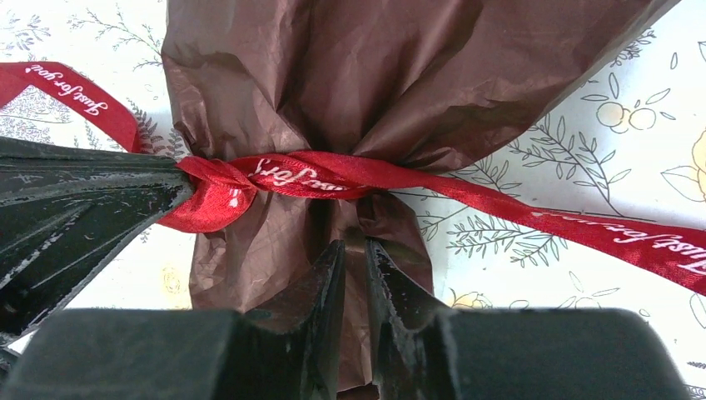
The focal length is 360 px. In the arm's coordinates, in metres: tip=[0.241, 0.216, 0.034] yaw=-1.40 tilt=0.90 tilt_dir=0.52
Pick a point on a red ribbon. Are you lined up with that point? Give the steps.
Red ribbon: pixel (302, 174)
Where the gripper would land if lowered vertically: (354, 248)
Error right in the picture: about -0.012 m
Error up in the picture: about 0.029 m
Picture right, in the arm's axes = (cos(yaw), sin(yaw)) = (cos(-1.40), sin(-1.40)) = (0.170, -0.985)
Picture up, in the arm's axes = (-sin(yaw), cos(yaw)) = (0.985, 0.170)
Move = error right * picture right + error up * picture up = -0.012 * (0.170, -0.985) + 0.029 * (0.985, 0.170) = (0.027, 0.017) m
Goal = tip + move = (0.241, 0.216) + (0.027, 0.017) = (0.268, 0.233) m
Distance to move = sqrt(0.027^2 + 0.017^2) = 0.032 m
Lined up (within 0.02 m)? 0.032 >= 0.02, so no
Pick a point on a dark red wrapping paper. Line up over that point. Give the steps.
Dark red wrapping paper: pixel (408, 82)
Where the gripper would land if lowered vertically: (354, 248)
Error right in the picture: about 0.024 m
Error up in the picture: about 0.063 m
Picture right, in the arm's axes = (cos(yaw), sin(yaw)) = (cos(-1.40), sin(-1.40)) = (0.170, -0.985)
Picture up, in the arm's axes = (-sin(yaw), cos(yaw)) = (0.985, 0.170)
Move = error right * picture right + error up * picture up = 0.024 * (0.170, -0.985) + 0.063 * (0.985, 0.170) = (0.066, -0.013) m
Goal = tip + move = (0.241, 0.216) + (0.066, -0.013) = (0.307, 0.203) m
Distance to move = sqrt(0.066^2 + (-0.013)^2) = 0.067 m
Already lined up (within 0.02 m)? 0.067 >= 0.02, so no
